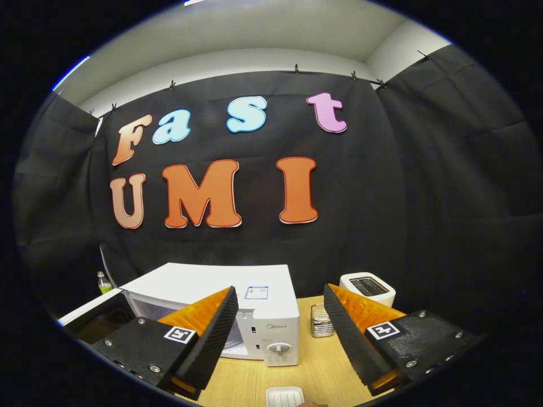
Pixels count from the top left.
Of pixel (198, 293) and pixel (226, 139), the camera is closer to pixel (198, 293).
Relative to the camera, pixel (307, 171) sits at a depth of 0.73 m.
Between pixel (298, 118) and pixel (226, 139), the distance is 0.35 m.
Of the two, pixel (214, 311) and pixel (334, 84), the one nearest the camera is pixel (214, 311).
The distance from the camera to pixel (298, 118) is 0.75 m.
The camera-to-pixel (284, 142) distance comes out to 0.74 m.
